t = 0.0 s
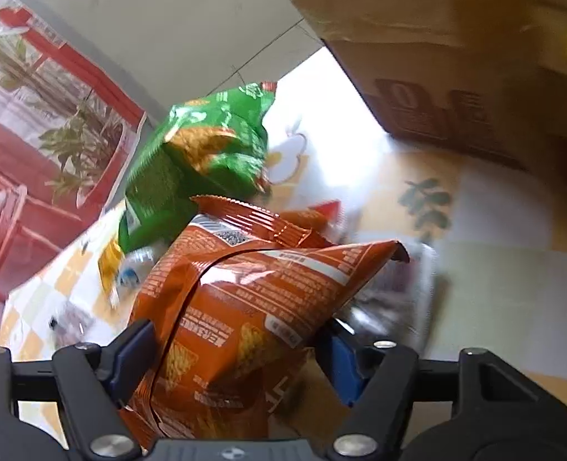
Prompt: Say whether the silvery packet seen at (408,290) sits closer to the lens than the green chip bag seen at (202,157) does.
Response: yes

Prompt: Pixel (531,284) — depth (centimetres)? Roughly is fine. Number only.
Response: 16

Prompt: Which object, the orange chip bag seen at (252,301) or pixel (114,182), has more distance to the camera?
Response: pixel (114,182)

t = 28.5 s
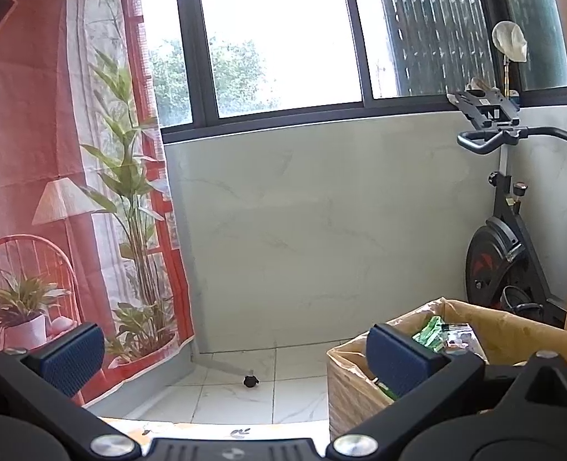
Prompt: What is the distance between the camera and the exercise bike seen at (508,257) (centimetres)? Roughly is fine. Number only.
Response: 127

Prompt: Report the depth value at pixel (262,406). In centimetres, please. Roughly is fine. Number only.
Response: 143

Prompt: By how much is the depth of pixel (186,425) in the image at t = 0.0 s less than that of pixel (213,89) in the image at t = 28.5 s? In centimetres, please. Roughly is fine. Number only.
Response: 164

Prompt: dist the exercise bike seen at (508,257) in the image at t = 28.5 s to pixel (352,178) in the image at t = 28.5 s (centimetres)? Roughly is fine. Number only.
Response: 71

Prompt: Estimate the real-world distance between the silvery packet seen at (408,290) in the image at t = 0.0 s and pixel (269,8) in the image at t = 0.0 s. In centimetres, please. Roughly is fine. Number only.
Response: 145

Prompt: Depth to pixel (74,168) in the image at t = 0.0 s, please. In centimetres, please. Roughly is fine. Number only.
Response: 104

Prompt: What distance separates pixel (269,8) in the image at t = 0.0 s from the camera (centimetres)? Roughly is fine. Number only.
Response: 137

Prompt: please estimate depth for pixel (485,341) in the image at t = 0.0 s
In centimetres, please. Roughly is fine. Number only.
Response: 17

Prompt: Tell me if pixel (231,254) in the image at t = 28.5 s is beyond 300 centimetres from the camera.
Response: no

